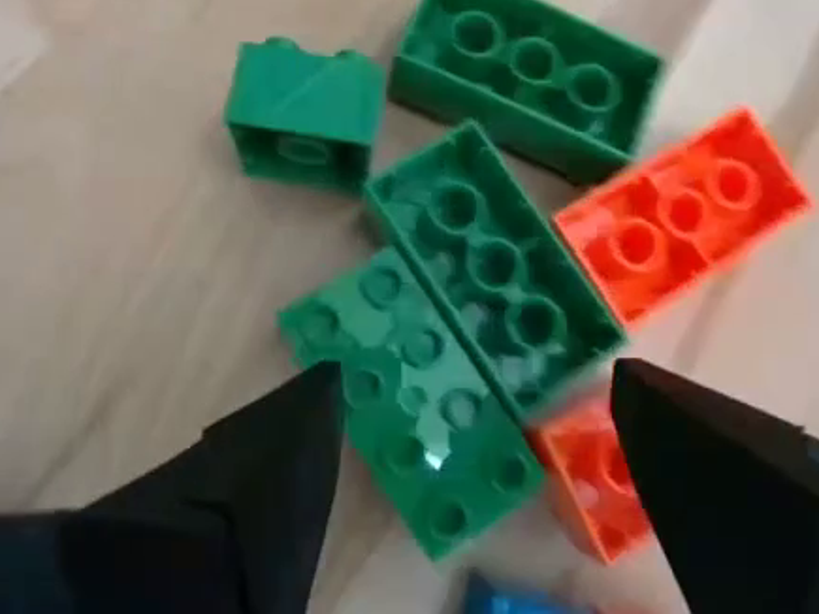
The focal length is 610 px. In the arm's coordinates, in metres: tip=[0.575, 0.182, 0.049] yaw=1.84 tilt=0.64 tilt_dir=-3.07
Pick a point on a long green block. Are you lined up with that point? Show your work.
Long green block: at (496, 274)
Spot straight below the gripper: (453, 393)
Offset right in the picture ≈ 0.011 m
Offset up in the picture ≈ 0.027 m
Picture right, in the arm's axes = (cos(yaw), sin(yaw)) = (cos(1.84), sin(1.84)) = (-0.266, 0.964)
Picture up, in the arm's axes = (-sin(yaw), cos(yaw)) = (-0.964, -0.266)
Move = offset right × picture right + offset up × picture up = 0.011 × (-0.266, 0.964) + 0.027 × (-0.964, -0.266) = (-0.029, 0.003) m
Target = tip + move = (0.575, 0.182) + (-0.029, 0.003) = (0.546, 0.185) m
Length of the move = √((-0.029)² + 0.003²) = 0.029 m
Lined up (within 0.02 m)? 0.029 ≥ 0.02, so no
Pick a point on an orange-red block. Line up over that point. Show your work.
Orange-red block: at (684, 213)
Spot straight below the gripper: (453, 393)
Offset right in the picture ≈ 0.059 m
Offset up in the picture ≈ 0.045 m
Picture right, in the arm's axes = (cos(yaw), sin(yaw)) = (cos(1.84), sin(1.84)) = (-0.266, 0.964)
Picture up, in the arm's axes = (-sin(yaw), cos(yaw)) = (-0.964, -0.266)
Move = offset right × picture right + offset up × picture up = 0.059 × (-0.266, 0.964) + 0.045 × (-0.964, -0.266) = (-0.059, 0.045) m
Target = tip + move = (0.575, 0.182) + (-0.059, 0.045) = (0.516, 0.227) m
Length of the move = √((-0.059)² + 0.045²) = 0.074 m
Already lined up (within 0.02 m)? 0.074 ≥ 0.02, so no
